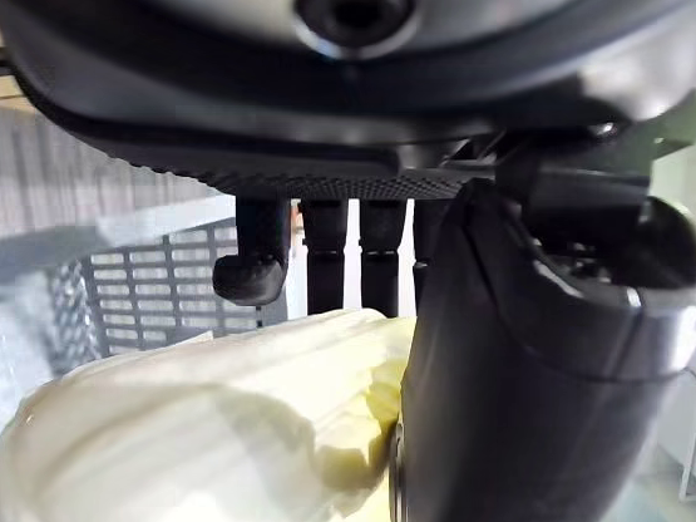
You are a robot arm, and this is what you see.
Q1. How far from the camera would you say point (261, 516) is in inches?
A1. 2.7 inches

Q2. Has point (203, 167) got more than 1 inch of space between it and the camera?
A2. yes

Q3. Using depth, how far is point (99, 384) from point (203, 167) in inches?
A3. 2.1 inches

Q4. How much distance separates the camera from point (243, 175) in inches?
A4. 3.0 inches

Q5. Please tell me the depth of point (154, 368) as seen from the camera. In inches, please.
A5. 3.3 inches

